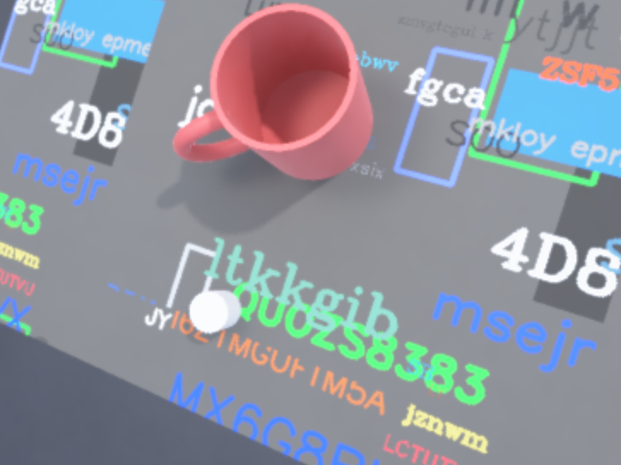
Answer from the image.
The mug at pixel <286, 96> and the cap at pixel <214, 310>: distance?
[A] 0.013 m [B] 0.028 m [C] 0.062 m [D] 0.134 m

D

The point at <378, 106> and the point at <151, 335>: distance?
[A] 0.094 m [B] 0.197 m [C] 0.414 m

B

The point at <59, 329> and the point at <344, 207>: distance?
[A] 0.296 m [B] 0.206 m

B

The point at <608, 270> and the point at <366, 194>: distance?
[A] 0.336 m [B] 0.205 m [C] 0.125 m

C

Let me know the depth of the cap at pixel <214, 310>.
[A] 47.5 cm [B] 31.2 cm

B

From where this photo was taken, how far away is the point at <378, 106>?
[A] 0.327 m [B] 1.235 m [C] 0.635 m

A

